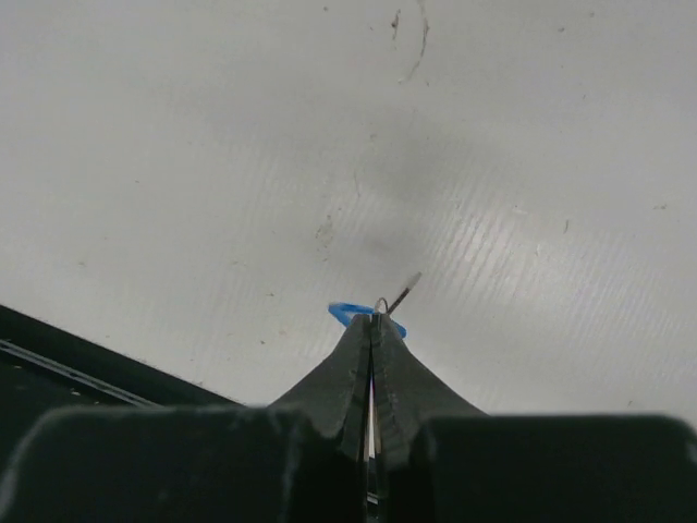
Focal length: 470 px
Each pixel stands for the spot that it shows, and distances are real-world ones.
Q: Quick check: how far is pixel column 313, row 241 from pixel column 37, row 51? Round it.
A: Approx. 7 in.
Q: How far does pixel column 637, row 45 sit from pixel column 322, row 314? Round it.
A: Approx. 9 in.
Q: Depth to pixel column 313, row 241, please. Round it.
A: Approx. 11 in.
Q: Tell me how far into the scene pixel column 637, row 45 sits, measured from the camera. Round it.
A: Approx. 9 in.
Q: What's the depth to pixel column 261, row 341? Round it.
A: Approx. 11 in.
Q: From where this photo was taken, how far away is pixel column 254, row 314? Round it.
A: Approx. 11 in.
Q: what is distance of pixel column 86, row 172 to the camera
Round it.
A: Approx. 11 in.
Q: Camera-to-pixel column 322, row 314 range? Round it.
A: Approx. 11 in.
